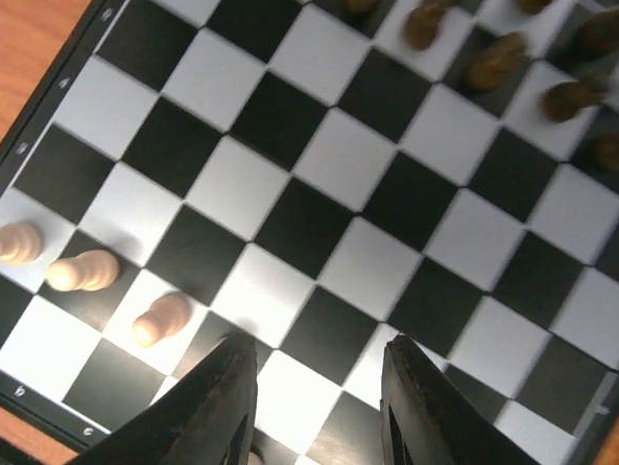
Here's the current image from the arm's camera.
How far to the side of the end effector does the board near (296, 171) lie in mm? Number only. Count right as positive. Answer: -12
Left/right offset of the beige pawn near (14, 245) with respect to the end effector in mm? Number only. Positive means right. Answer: -117
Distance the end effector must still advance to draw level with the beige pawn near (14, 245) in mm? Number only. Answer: 58
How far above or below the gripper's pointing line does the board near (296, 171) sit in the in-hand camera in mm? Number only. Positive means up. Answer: 15
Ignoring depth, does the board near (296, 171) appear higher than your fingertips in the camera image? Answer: yes
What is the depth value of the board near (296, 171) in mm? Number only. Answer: 167
